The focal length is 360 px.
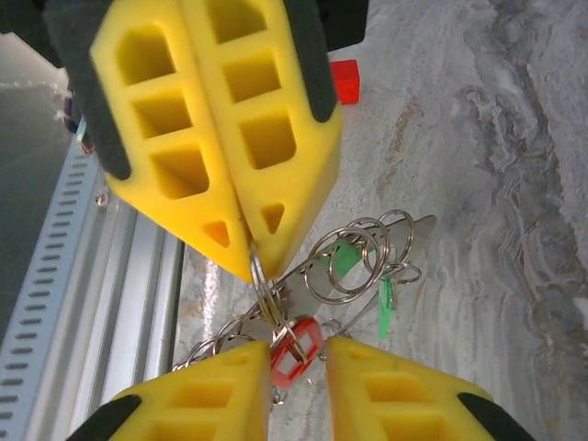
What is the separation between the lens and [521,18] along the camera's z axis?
39.3cm

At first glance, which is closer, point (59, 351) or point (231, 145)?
point (231, 145)

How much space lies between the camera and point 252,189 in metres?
0.07

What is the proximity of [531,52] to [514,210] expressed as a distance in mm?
197

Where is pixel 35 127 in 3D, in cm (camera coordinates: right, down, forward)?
(-28.3, -10.2, 38.7)

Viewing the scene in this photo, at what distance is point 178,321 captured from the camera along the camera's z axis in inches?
10.56

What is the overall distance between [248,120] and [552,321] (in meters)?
0.27

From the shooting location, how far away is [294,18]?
2.70 inches

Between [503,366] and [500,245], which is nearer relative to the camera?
[503,366]

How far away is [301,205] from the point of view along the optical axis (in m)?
0.07

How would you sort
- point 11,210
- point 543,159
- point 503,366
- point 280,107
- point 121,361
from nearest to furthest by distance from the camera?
1. point 280,107
2. point 503,366
3. point 121,361
4. point 543,159
5. point 11,210

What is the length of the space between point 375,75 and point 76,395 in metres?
0.38

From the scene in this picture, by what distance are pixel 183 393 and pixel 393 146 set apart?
0.30m

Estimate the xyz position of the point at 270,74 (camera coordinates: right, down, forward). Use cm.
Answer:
(-0.5, -3.0, 7.4)

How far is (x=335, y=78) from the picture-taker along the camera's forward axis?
334 millimetres

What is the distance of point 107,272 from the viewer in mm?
296

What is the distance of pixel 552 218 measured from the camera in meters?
0.28

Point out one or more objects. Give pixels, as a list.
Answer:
- green-tagged key (344, 259)
- red-and-white key tag (290, 352)
